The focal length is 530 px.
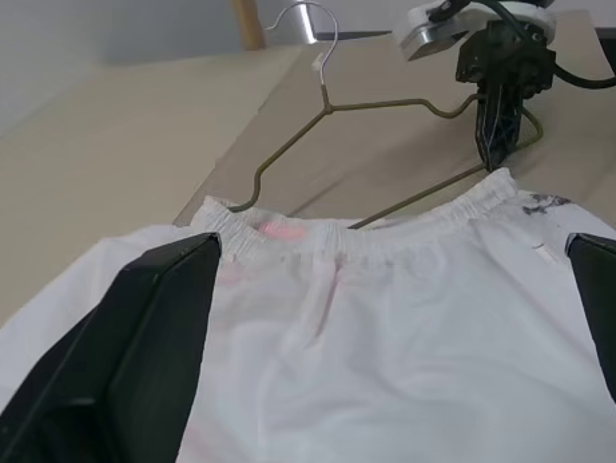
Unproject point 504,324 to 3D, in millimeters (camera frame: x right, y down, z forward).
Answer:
(107, 51, 281)

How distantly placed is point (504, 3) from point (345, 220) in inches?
7.77

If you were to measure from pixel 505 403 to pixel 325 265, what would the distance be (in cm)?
14.9

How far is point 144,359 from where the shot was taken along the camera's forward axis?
70 mm

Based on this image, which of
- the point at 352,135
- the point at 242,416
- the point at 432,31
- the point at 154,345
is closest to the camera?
the point at 154,345

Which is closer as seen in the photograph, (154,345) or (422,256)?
(154,345)

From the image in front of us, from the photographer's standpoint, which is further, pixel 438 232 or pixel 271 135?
pixel 271 135

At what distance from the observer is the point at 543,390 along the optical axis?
0.812 feet

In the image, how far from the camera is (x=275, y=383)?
29.2 cm

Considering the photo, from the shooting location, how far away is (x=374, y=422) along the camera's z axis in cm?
25.8

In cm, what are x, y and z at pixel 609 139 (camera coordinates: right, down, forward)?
(25.0, -7.6, 41.8)

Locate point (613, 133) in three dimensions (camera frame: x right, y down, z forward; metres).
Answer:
(0.257, -0.083, 0.423)

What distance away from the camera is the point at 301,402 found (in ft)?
0.912

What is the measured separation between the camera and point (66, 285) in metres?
0.413

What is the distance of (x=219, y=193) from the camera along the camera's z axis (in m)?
0.498

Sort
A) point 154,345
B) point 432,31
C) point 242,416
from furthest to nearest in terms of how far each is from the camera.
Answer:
point 432,31 > point 242,416 > point 154,345

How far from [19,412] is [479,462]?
0.216m

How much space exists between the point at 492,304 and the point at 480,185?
0.103 m

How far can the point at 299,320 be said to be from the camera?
321 mm

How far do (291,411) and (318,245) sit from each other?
132 mm

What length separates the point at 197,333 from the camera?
0.091 m

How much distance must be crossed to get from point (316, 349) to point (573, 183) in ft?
0.774

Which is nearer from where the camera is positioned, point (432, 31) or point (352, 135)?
point (432, 31)
